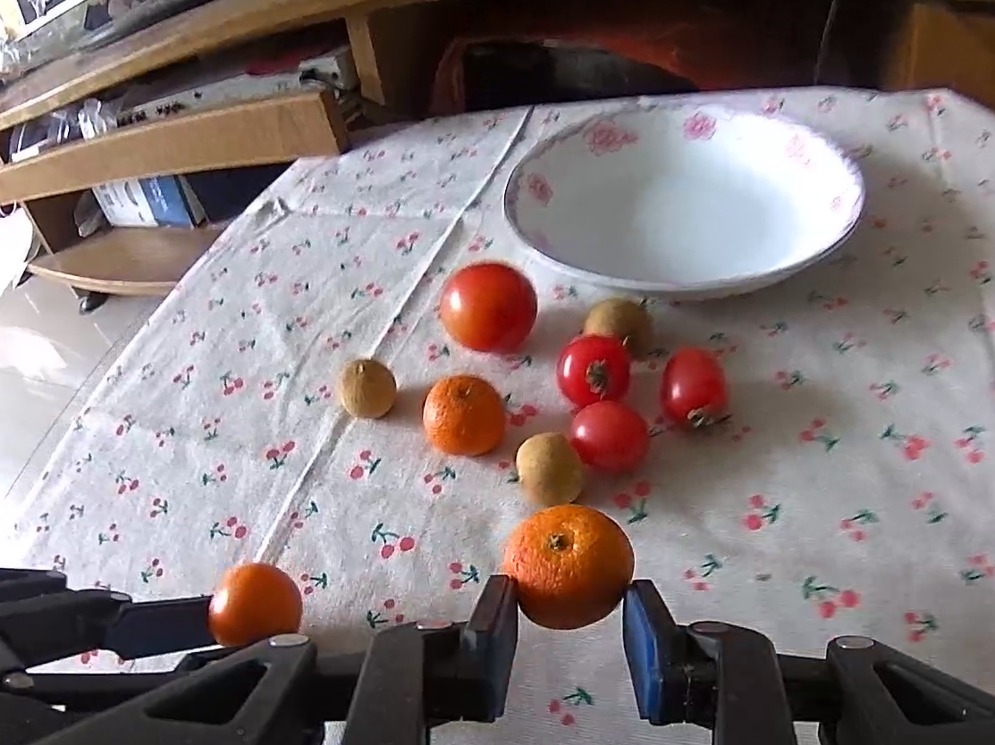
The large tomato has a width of 4.3 cm.
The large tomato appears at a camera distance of 27.8 cm.
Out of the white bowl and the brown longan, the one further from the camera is the white bowl.
